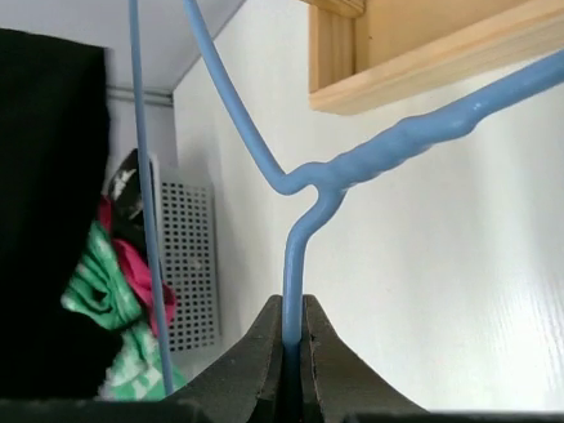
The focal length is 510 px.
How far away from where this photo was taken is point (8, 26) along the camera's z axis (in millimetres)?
808

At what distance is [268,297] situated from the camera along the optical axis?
662 mm

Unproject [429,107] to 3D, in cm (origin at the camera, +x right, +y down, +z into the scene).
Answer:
(12.9, -9.0, 43.8)

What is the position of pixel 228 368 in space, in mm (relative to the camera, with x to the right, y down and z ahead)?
(-10, 28, 90)

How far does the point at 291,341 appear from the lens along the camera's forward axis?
0.347 ft

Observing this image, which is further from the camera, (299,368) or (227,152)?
(227,152)

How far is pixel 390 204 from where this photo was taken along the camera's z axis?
473 mm

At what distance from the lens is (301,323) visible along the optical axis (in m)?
0.117

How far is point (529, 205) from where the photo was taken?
1.152ft

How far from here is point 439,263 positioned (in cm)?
41.9

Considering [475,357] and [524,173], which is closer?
[524,173]

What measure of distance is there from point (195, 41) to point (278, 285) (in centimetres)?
48.3

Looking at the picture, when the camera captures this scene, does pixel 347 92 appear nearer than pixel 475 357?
No

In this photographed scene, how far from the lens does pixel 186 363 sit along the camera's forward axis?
0.742 meters

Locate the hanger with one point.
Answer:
[340,174]

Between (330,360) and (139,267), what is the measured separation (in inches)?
24.18

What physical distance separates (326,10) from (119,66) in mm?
564

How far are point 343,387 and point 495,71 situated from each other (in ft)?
1.196
